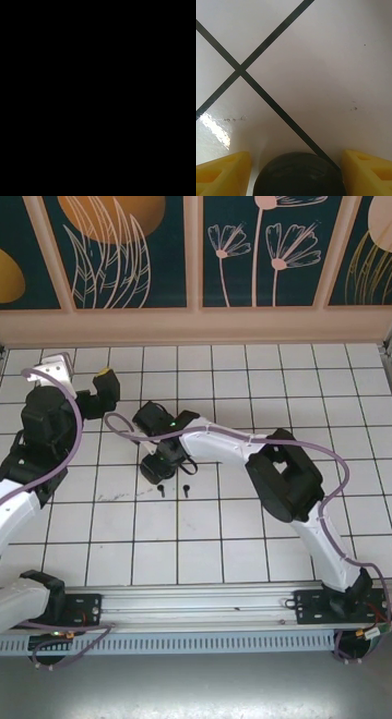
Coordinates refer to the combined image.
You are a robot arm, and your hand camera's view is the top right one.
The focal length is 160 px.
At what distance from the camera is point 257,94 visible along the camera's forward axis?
0.09 m

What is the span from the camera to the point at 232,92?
90 millimetres

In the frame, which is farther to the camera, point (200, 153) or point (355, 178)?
point (200, 153)

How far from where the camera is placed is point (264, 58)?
0.09 metres

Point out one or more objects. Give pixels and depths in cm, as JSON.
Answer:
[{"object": "dark charging case", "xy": [298, 176], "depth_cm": 7.0}]

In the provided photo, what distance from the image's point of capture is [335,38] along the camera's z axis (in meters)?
0.09

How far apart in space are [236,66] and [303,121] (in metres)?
0.05

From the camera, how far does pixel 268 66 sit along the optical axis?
0.09 meters

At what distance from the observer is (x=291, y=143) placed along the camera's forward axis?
3.66 inches

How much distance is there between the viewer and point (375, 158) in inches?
3.05

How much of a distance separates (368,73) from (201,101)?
0.09 meters

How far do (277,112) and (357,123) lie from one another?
0.04 m

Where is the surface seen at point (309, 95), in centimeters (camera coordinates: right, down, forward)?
(0.8, -0.1, 8.9)

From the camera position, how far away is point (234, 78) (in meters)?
0.09

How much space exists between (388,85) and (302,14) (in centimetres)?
5.9

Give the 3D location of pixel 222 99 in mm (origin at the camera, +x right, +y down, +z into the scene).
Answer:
(-40, 1, 91)
